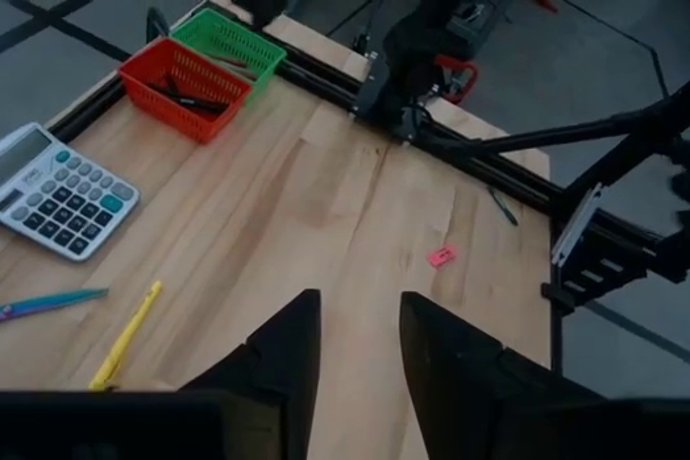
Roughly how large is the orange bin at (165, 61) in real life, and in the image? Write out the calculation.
Actual span ≈ 16.2 cm
Edges: (129, 58), (232, 117)
Span in the image = √((232 − 129)² + (117 − 58)²) = 119 px
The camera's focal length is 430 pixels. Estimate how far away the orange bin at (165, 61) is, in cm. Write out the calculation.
Depth = focal length × actual span ÷ span in the image = 430 × 16.2 ÷ 119 = 58.5 cm
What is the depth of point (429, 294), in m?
0.607
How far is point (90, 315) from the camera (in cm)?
44.3
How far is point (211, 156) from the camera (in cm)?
60.8
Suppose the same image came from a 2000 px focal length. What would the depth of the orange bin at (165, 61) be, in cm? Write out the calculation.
Depth = focal length × actual span ÷ span in the image = 2000 × 16.2 ÷ 119 = 272.3 cm
